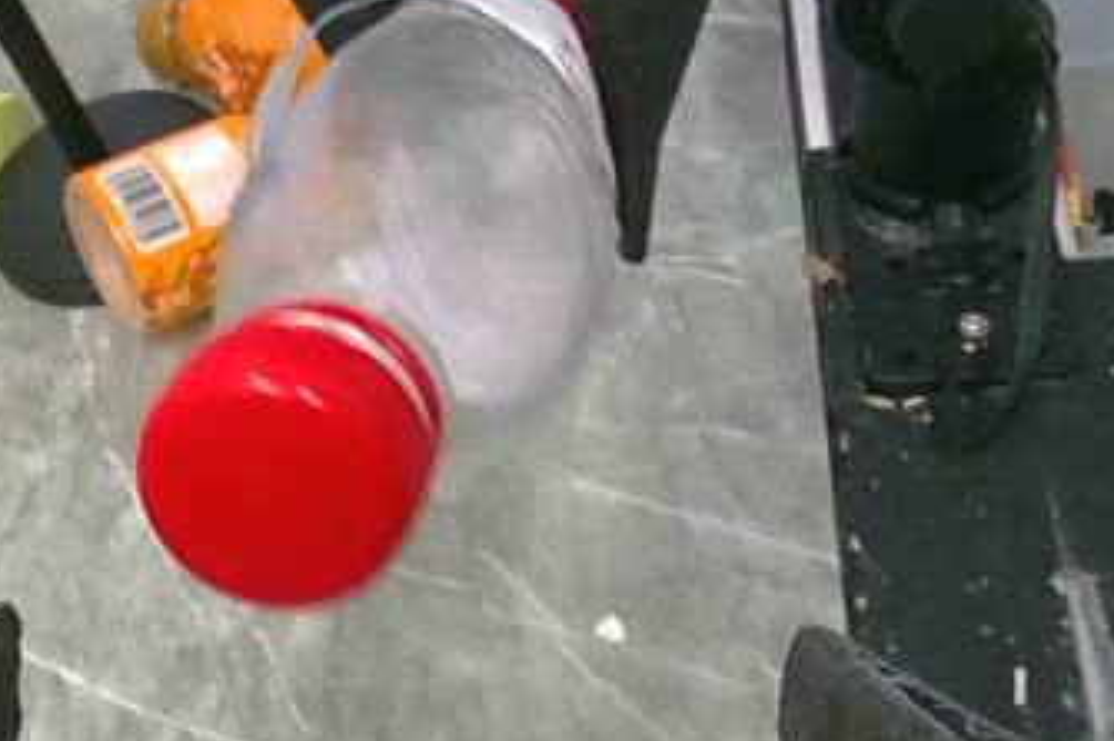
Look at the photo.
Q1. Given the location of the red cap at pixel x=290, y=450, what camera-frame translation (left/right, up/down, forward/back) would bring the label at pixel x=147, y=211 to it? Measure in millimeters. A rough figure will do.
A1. 90 right, 97 down and 322 back

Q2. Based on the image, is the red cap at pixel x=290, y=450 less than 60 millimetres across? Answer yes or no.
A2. Yes

